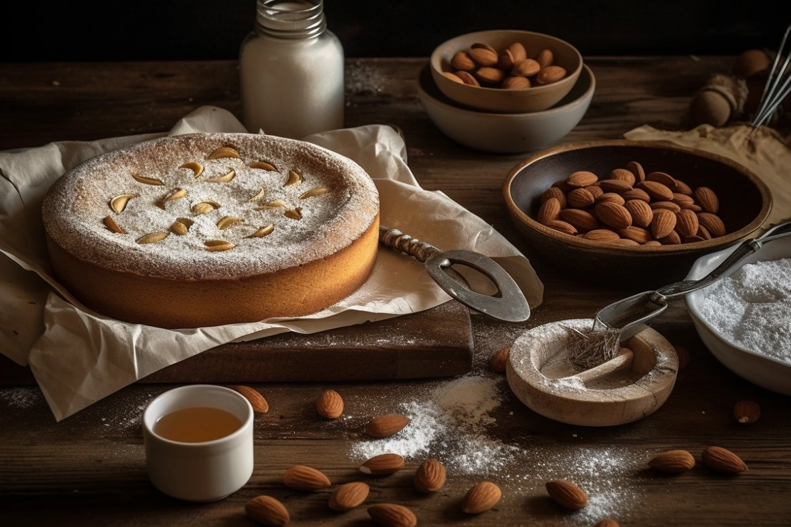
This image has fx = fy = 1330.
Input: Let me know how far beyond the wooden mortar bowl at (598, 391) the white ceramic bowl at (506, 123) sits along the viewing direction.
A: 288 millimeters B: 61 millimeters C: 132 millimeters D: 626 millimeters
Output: A: 288 millimeters
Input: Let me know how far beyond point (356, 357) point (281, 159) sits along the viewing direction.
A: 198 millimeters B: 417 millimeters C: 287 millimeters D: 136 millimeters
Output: D: 136 millimeters
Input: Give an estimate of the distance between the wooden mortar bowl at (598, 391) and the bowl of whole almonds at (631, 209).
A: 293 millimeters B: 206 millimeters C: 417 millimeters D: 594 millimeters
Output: B: 206 millimeters
